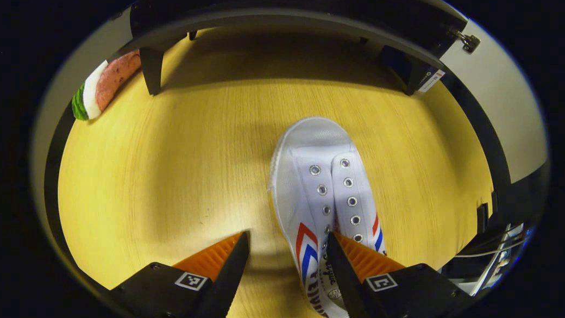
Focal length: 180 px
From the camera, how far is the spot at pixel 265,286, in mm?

127 millimetres.

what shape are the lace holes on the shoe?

They're round.

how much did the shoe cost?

Can't tell, the photo doesn't show a price for the shoe.

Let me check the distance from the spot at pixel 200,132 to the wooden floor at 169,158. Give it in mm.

50 millimetres.

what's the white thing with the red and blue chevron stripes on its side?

It's a sneaker with unlaced eyelets.

